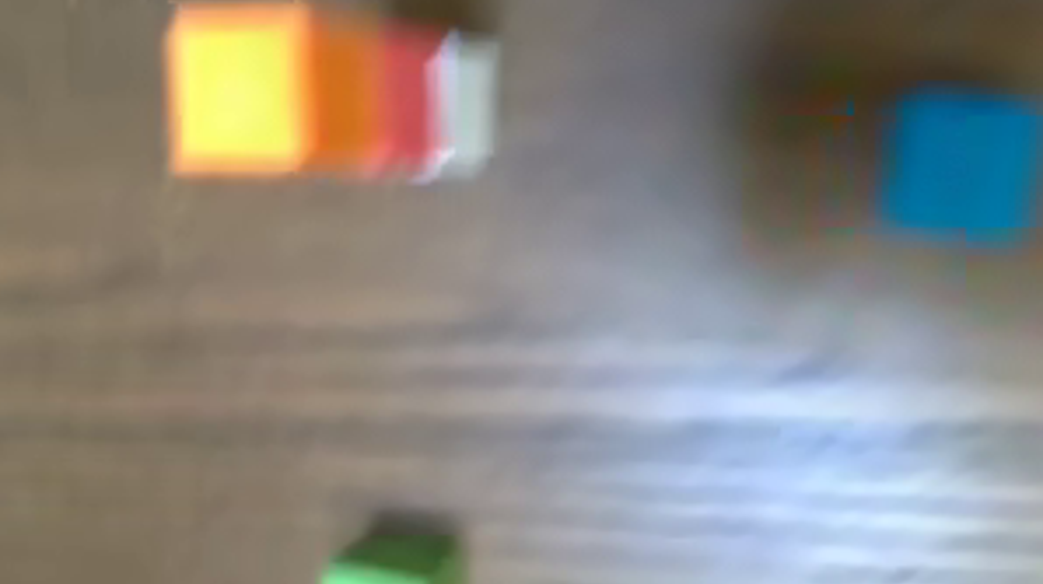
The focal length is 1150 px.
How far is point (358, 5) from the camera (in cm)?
26.7
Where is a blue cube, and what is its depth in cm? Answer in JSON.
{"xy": [960, 166], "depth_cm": 21.1}
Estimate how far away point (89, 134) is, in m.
0.292
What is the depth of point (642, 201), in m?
0.256
